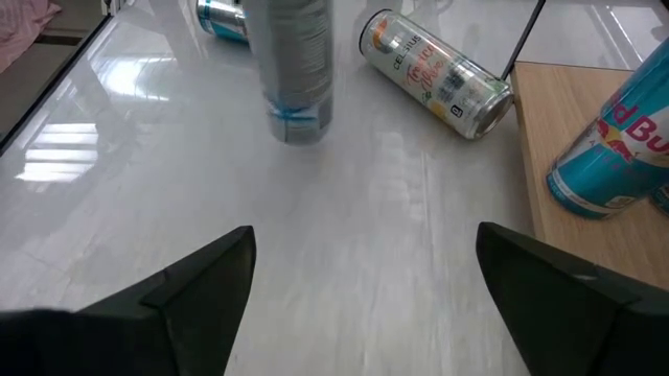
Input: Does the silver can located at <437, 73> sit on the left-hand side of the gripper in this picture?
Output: No.
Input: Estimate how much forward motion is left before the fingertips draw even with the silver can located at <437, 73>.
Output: Counting only the direction the gripper points, the silver can located at <437, 73> is ahead of the jaw tips by 22.2 centimetres.
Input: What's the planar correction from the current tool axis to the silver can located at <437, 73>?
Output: In the end effector's frame, pointing the fingers straight at the silver can located at <437, 73> calls for a shift of 8.3 centimetres right and 4.5 centimetres up.
